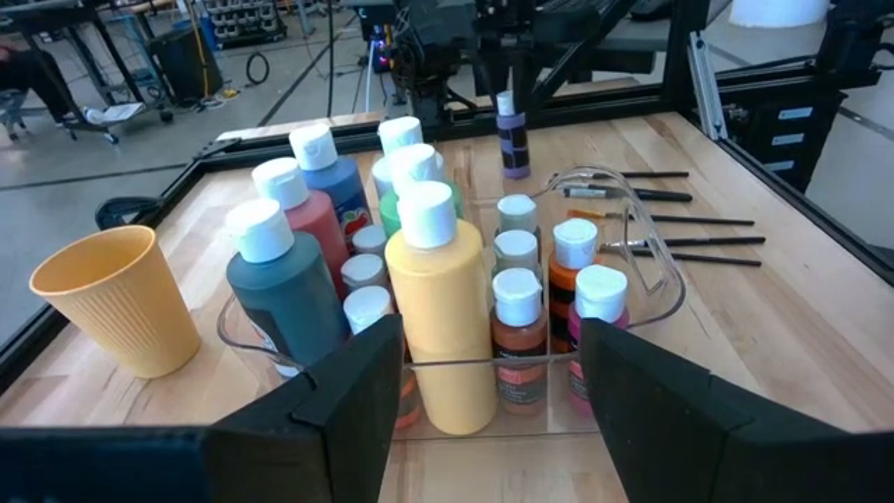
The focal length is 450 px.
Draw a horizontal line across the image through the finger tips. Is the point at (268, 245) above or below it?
above
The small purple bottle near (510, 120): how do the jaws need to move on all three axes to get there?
right 5.6 cm, up 2.4 cm, forward 44.2 cm
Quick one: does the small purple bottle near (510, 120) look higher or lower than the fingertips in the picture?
higher
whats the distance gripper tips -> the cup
31.6 cm
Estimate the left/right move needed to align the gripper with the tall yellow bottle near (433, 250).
left 1.9 cm
